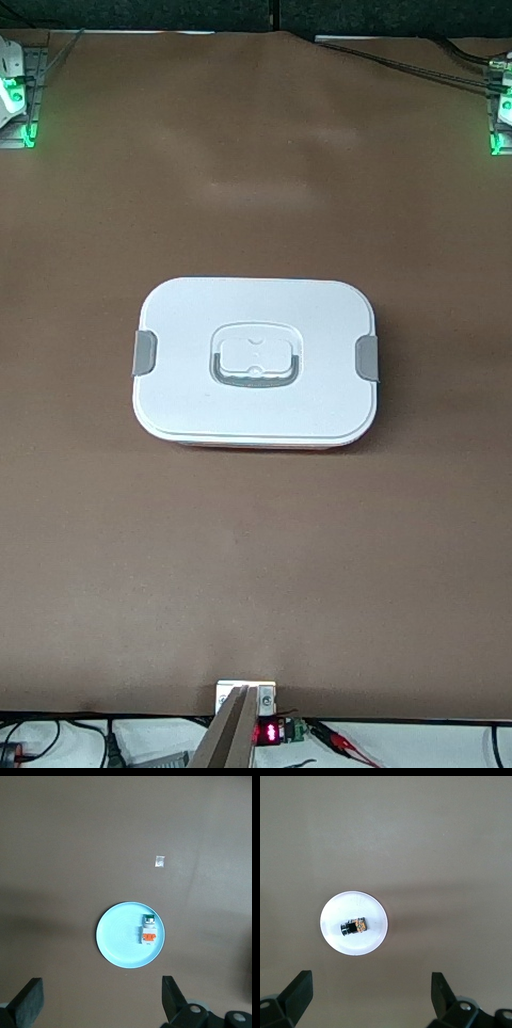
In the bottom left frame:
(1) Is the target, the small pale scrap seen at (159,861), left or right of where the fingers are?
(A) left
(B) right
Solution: (B) right
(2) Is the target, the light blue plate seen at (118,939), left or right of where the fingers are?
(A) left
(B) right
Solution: (B) right
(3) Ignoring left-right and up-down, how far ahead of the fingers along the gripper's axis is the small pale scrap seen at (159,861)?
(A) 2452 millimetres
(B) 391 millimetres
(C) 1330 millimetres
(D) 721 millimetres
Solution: (B) 391 millimetres
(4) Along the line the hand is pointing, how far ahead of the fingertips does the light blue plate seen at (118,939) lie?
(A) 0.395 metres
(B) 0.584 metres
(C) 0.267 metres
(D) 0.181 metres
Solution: (A) 0.395 metres
